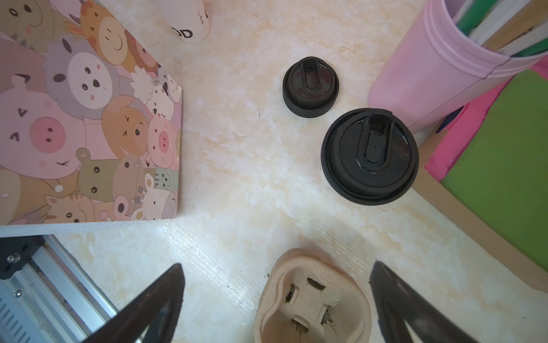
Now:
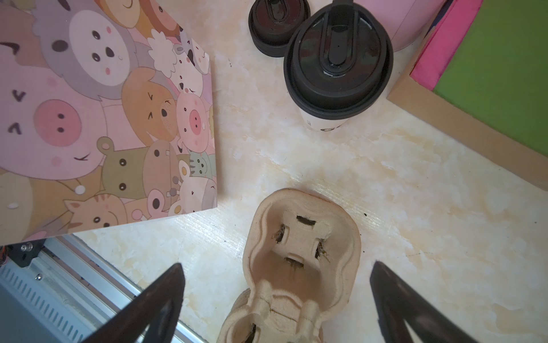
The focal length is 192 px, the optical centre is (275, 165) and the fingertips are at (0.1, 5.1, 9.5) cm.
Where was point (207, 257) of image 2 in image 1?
[207, 300]
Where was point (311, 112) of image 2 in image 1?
[342, 193]
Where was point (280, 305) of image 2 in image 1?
out of view
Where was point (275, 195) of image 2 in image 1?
[295, 260]
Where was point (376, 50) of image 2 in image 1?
[406, 157]
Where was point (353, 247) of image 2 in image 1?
[364, 326]
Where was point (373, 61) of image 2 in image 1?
[403, 168]
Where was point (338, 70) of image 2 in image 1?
[372, 167]
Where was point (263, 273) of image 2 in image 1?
[271, 337]
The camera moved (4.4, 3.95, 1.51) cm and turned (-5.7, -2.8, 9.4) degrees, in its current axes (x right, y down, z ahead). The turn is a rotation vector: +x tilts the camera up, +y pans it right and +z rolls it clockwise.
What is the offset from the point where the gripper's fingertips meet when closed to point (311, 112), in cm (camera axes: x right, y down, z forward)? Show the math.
Same point in image 1: (342, 193)
Lens distortion: small, but non-square pixels can throw off triangulation
Depth by eye ≈ 16.6 cm
Right of the camera ≈ 3.1 cm
Down from the camera ≈ -4.3 cm
From the fingertips = (right, down, depth) - fingertips = (3.1, -4.3, 16.6) - (0.1, 5.1, 9.5) = (3.0, -9.4, 7.1) cm
Is that point where the fingertips would close? no
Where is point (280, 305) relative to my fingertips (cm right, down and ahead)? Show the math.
Same point in image 1: out of view, so can't triangulate
Depth by eye ≈ 17.9 cm
Right of the camera ≈ 0.4 cm
Down from the camera ≈ 12.2 cm
From the fingertips = (right, down, depth) - fingertips = (0.4, 12.2, 17.9) - (0.1, 5.1, 9.5) = (0.3, 7.1, 8.4) cm
Is that point where the fingertips would close? no
